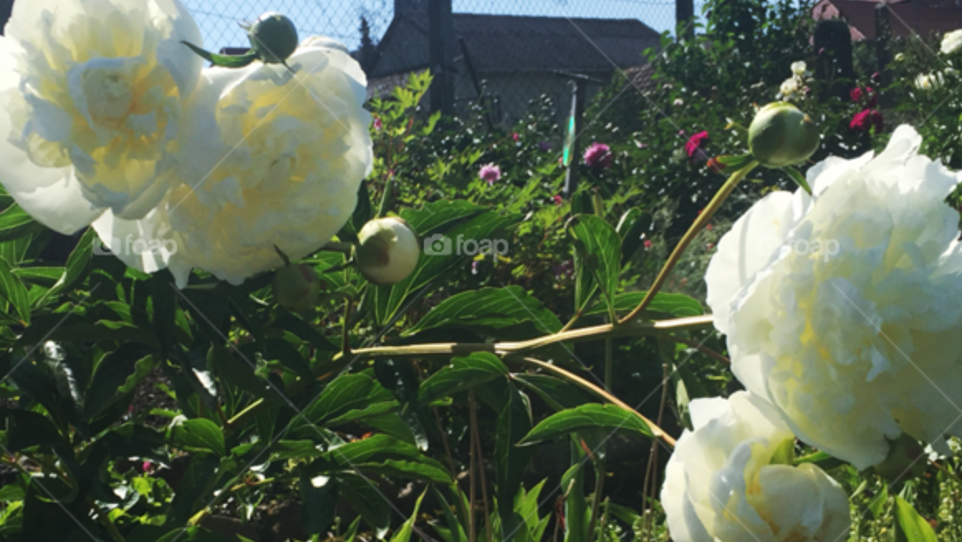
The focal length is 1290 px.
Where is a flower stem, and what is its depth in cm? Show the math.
Pixel: (687, 241)
Edges: (620, 325), (750, 161)
Apparent size = √((750 - 620)² + (325 - 161)²) = 209 px
Physical size ≈ 10.2 cm
Depth = focal length · physical size / apparent size = 1290 · 10.2 / 209 = 63.0 cm
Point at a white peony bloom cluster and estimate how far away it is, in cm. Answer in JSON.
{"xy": [830, 353], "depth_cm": 56.0}
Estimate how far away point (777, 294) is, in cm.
56.6
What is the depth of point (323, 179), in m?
0.625
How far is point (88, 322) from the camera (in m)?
0.718
